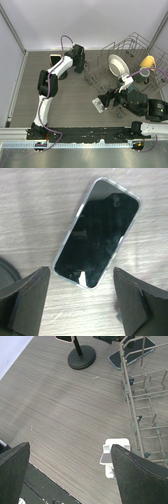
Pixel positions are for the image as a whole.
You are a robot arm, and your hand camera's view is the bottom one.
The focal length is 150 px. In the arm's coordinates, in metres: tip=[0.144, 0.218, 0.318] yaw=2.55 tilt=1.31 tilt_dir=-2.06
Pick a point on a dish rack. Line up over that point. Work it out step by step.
Dish rack: pixel (158, 394)
Going straight down, the gripper lands at: (109, 479)
Gap right in the picture ≈ 0.166 m
Gap up in the picture ≈ 0.236 m
Picture right, in the arm's axes = (cos(yaw), sin(yaw)) = (cos(2.55), sin(2.55)) = (-0.830, 0.558)
Picture up, in the arm's axes = (-sin(yaw), cos(yaw)) = (-0.558, -0.830)
Move = gap right × picture right + gap up × picture up = 0.166 × (-0.830, 0.558) + 0.236 × (-0.558, -0.830) = (-0.269, -0.103) m
New position = tip + move = (0.144, 0.218) + (-0.269, -0.103) = (-0.125, 0.115) m
Distance to move = √((-0.269)² + (-0.103)²) = 0.288 m
Lined up to begin with (within 0.02 m)? 0.288 ≥ 0.02, so no
